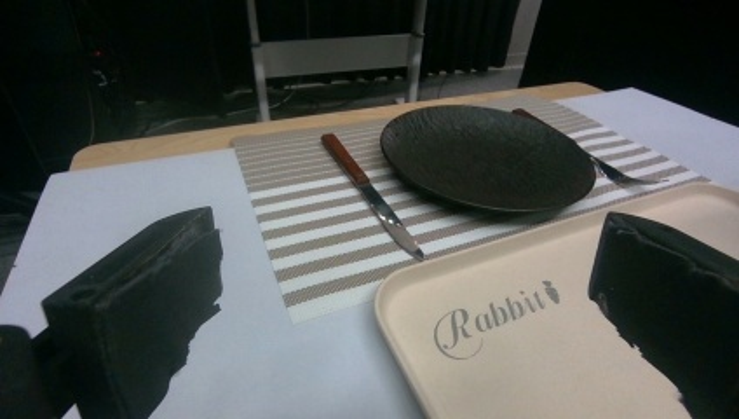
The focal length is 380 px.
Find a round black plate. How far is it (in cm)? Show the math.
Location: (487, 157)
Endpoints: (383, 151), (593, 166)
Size in the image = sqrt((593 - 383)^2 + (166 - 151)^2) = 211 px
Physical size: about 20.3 cm
Distance from the camera = focal length * physical size / size in the image = 380 * 20.3 / 211 = 36.6 cm
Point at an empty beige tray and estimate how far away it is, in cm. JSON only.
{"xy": [523, 348], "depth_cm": 22.5}
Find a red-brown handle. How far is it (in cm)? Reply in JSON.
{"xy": [347, 159], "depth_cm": 37.7}
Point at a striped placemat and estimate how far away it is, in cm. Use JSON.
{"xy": [305, 210], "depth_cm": 32.4}
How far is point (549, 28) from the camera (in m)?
1.391
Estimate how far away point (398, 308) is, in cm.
24.4
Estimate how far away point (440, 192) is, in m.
0.317
